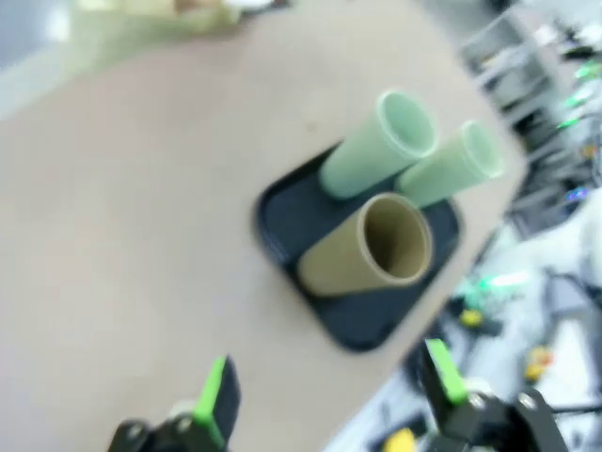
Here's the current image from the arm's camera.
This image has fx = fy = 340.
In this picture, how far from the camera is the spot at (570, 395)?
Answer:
81.8 cm from the camera.
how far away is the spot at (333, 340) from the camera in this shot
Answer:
Looks like 43.8 cm.
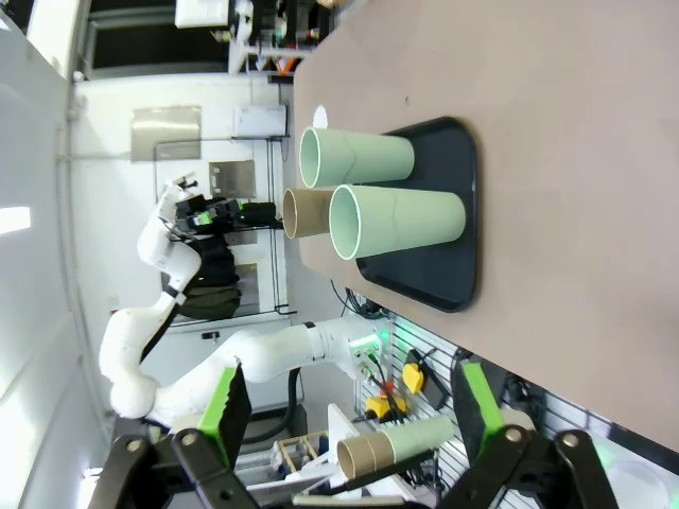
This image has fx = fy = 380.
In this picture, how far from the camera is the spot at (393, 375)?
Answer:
95.9 cm from the camera.
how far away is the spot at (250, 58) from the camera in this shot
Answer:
Looks like 313.7 cm.
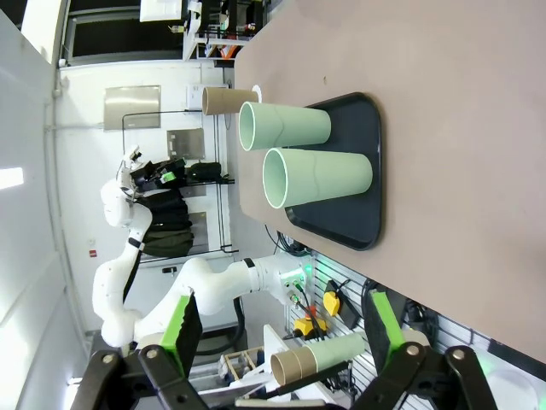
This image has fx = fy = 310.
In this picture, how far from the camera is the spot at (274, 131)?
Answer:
50.9 cm from the camera.
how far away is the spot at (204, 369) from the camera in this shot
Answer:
Looks like 360.8 cm.
